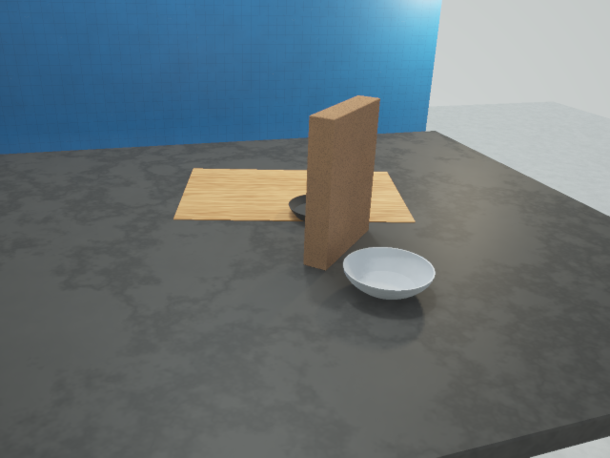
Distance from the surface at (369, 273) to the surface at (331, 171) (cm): 14.2 cm
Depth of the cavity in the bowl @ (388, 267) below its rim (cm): 2.4 cm
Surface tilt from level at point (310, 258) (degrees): 90°
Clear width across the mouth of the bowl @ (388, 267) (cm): 10.8 cm
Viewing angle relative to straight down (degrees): 66°
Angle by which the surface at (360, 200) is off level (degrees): 90°
